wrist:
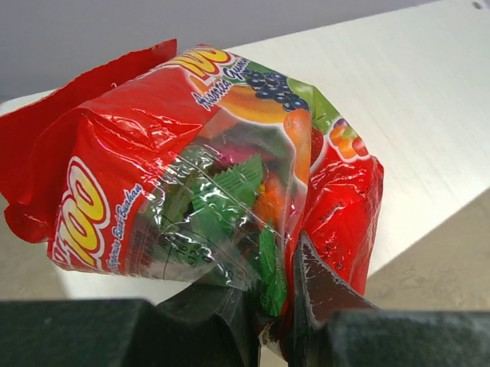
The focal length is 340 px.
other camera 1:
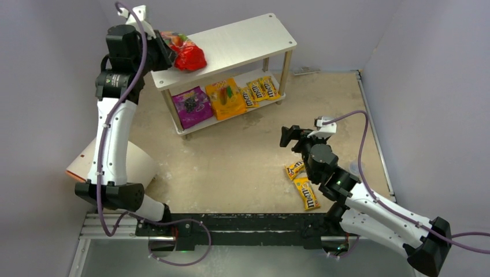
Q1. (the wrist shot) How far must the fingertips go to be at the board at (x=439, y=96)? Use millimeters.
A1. approx. 248 mm

